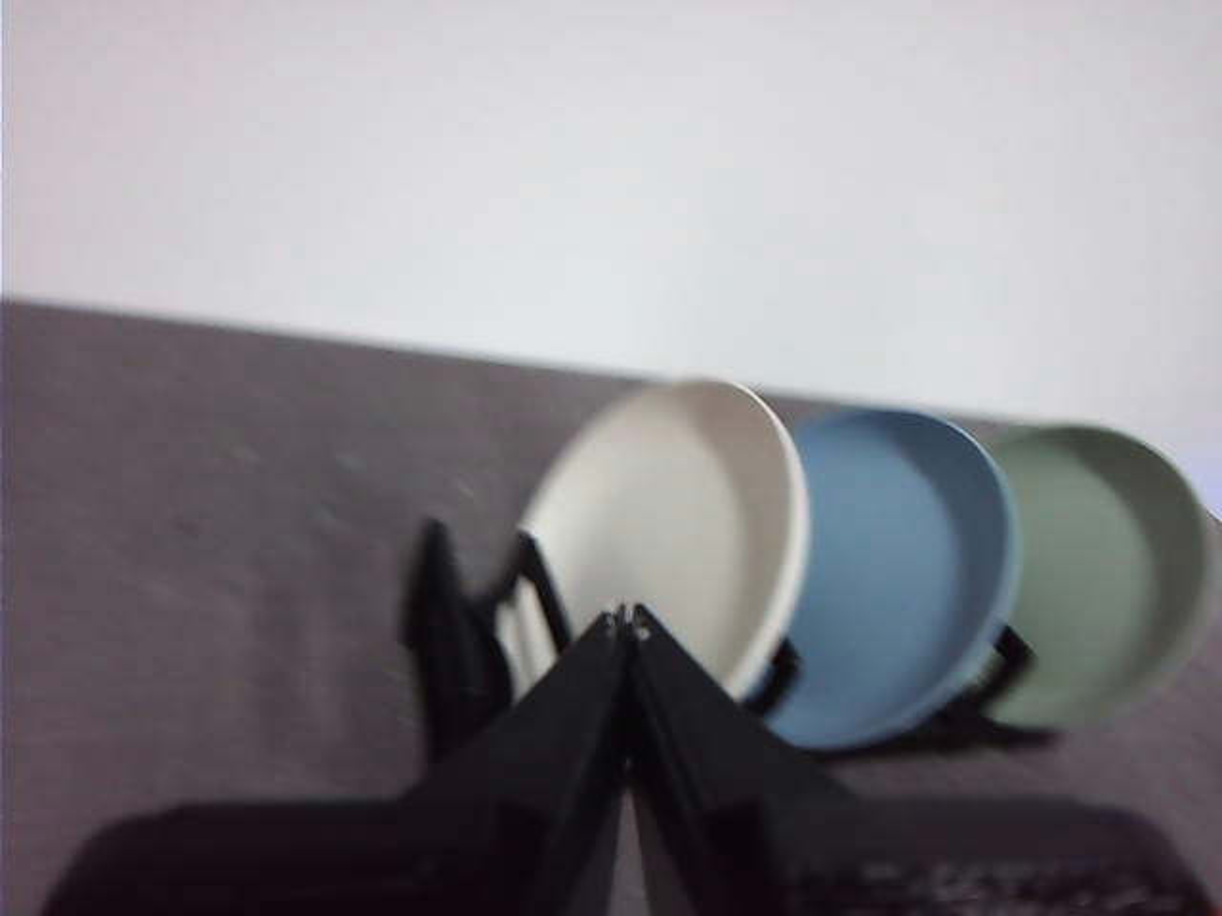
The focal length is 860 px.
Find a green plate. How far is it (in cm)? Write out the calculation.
Position in the image: (1117, 552)
Edge pixels: (1100, 430), (1100, 716)
Span in pixels = 716 - 430 = 286 px
Actual span ≈ 18.0 cm
Depth = focal length * actual span / span in pixels = 860 * 18.0 / 286 = 54.1 cm
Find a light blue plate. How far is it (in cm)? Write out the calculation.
Position in the image: (905, 600)
Edge pixels: (883, 737), (914, 412)
Span in pixels = sqrt((914 - 883)^2 + (737 - 412)^2) = 326 px
Actual span ≈ 18.0 cm
Depth = focal length * actual span / span in pixels = 860 * 18.0 / 326 = 47.5 cm
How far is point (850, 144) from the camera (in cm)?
80.7
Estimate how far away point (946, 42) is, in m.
0.778
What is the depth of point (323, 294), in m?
0.739
